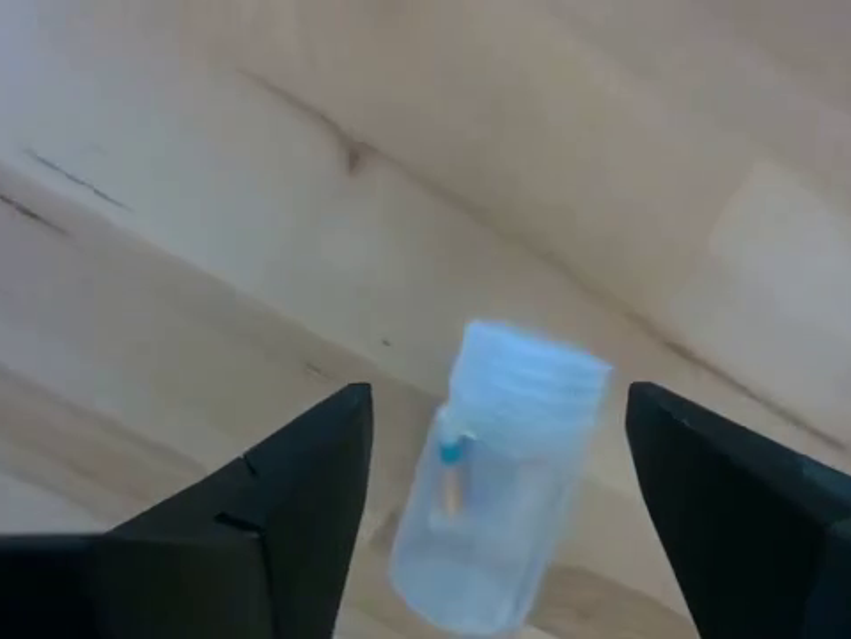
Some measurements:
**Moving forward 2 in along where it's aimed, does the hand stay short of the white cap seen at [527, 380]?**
no

